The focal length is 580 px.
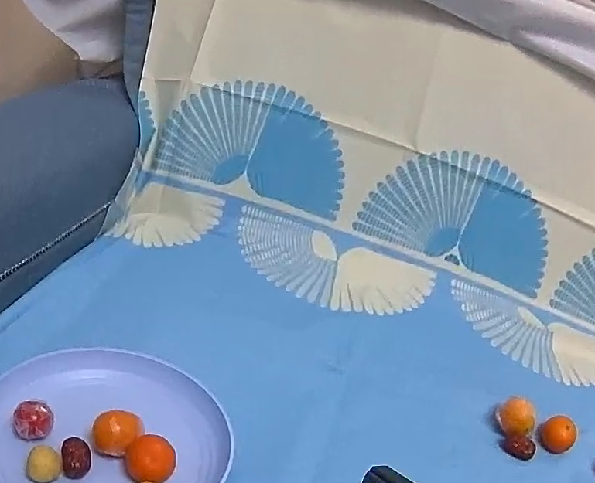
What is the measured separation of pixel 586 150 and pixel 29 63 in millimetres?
1030

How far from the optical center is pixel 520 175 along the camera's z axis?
0.76 meters

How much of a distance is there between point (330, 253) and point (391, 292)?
0.10m

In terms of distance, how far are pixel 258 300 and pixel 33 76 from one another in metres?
0.76

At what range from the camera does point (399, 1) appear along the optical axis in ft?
2.43

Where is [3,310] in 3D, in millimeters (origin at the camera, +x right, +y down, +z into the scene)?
(-300, 65, 536)

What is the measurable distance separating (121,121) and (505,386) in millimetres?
601

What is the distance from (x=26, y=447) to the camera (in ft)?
1.25

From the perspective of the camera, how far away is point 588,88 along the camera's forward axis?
2.355 ft

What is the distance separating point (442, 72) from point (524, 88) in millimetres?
115

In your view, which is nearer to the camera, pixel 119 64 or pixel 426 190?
pixel 426 190

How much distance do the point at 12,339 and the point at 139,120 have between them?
1.365 feet

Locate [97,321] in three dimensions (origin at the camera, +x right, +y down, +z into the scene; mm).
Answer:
(-203, 79, 560)

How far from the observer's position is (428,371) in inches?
23.98

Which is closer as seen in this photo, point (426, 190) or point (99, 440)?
point (99, 440)

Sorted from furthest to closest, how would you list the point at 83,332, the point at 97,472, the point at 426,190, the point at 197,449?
the point at 426,190, the point at 83,332, the point at 197,449, the point at 97,472

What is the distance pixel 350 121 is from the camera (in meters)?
0.78

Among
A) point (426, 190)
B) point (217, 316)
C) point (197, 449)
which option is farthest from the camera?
point (426, 190)

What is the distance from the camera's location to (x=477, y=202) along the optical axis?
0.78m

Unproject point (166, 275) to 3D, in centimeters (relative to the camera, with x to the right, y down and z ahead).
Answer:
(-15.5, 4.0, 67.4)

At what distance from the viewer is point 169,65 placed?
0.81 meters

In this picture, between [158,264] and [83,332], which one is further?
[158,264]

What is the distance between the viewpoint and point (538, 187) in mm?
759
